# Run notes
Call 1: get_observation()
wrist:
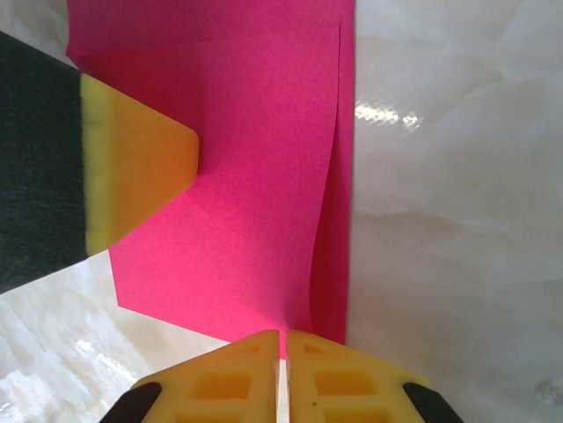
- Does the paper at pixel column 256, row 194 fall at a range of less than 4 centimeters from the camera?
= no
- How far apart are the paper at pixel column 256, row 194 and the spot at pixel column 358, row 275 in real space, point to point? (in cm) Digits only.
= 3.4
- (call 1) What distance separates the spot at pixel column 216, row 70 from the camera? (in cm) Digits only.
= 9.0
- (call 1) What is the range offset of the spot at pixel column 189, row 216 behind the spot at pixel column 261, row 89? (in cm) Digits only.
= 2.1
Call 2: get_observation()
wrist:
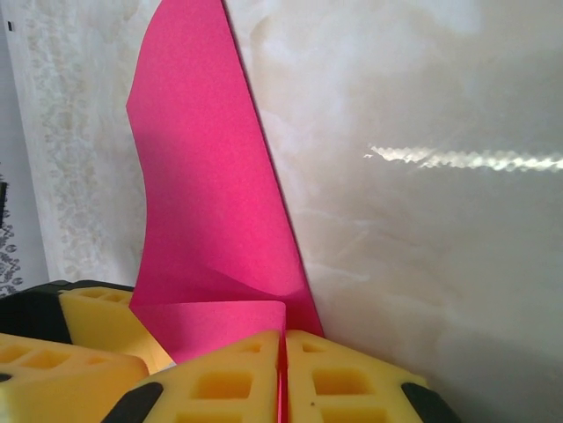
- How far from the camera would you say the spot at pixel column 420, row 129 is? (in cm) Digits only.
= 6.2
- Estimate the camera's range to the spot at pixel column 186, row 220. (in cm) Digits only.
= 13.2
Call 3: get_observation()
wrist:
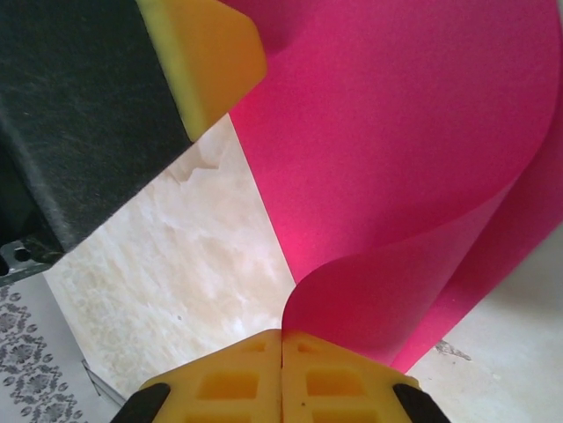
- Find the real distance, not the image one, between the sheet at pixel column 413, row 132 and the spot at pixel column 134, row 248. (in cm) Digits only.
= 20.9
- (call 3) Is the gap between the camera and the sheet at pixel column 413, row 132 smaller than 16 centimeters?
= yes
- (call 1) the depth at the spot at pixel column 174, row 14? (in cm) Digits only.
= 9.2
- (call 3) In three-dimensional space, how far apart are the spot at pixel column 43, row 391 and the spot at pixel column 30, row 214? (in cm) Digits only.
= 66.1
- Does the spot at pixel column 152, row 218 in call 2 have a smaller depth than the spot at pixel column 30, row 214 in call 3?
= no
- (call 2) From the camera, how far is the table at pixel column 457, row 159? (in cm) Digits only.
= 5.8
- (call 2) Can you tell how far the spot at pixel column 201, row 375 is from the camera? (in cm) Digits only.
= 6.8
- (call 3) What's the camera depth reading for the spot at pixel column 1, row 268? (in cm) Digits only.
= 6.6
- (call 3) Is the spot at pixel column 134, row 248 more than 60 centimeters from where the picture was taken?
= no
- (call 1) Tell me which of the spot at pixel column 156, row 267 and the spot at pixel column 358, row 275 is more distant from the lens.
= spot at pixel column 156, row 267
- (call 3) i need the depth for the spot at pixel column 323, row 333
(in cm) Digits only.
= 10.2
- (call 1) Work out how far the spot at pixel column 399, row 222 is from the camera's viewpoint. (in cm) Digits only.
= 7.9
